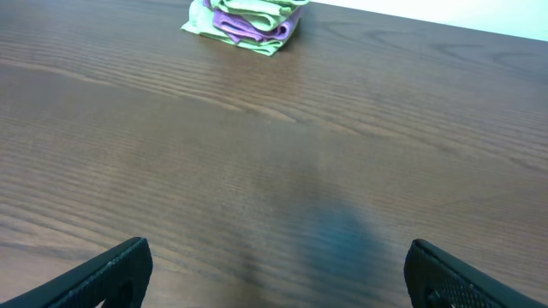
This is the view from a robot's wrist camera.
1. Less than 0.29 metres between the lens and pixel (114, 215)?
yes
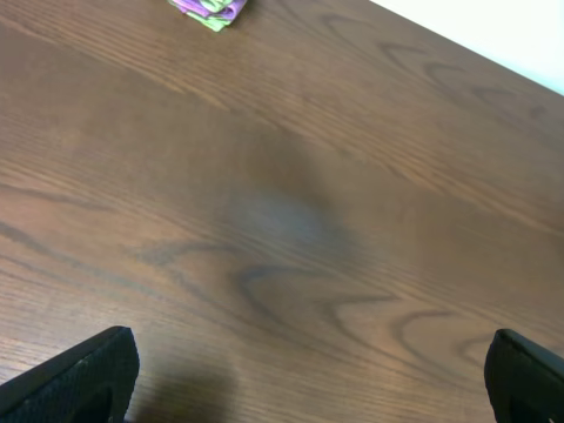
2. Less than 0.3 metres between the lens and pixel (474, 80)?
no
